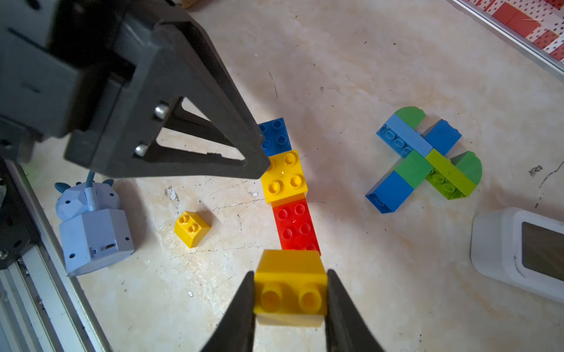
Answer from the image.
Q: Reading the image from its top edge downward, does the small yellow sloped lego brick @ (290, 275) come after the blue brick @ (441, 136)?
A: yes
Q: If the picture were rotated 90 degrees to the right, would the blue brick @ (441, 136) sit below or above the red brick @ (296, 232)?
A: below
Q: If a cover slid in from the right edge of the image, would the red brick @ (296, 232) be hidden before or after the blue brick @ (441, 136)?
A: after
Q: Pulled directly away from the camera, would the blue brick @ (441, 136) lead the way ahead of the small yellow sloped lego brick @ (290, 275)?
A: yes
